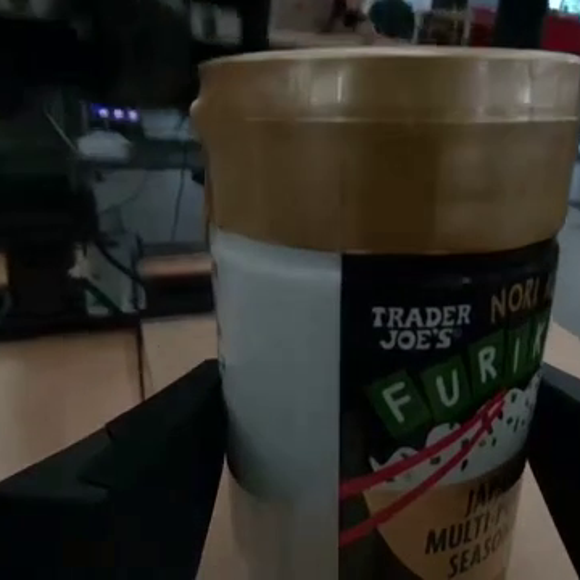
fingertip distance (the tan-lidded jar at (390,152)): 6 centimeters
